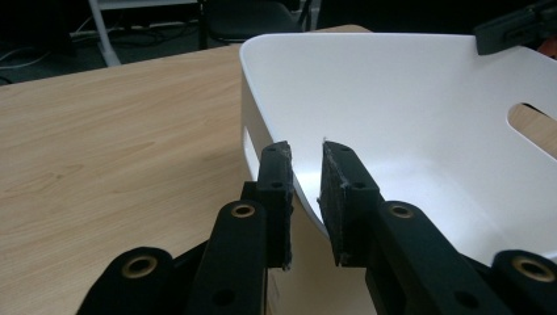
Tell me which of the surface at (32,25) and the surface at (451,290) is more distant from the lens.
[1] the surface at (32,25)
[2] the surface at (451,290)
1

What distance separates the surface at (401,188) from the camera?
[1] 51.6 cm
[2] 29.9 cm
2

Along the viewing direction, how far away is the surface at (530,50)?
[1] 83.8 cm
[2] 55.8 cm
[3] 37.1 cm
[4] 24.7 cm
4

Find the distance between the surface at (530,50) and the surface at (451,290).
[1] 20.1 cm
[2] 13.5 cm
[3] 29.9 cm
3

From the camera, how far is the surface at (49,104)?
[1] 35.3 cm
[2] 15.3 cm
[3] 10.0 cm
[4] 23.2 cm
1

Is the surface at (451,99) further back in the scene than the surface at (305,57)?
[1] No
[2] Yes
2

